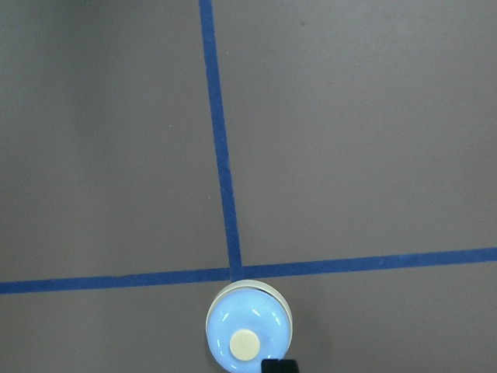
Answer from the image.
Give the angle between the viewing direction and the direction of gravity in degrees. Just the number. 6
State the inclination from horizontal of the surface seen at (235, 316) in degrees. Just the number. 33
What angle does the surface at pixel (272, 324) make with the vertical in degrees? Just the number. 50
